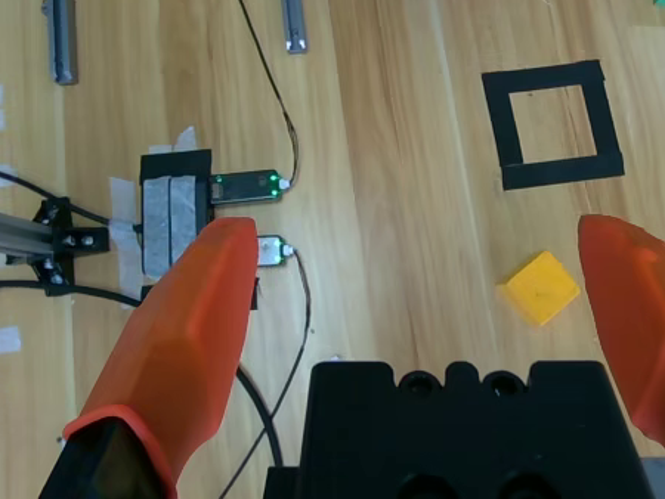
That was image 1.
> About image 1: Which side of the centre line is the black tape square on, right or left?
right
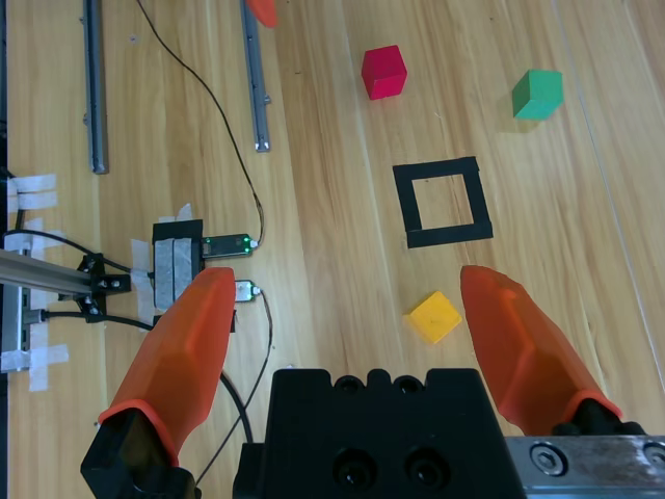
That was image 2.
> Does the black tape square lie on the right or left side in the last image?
right
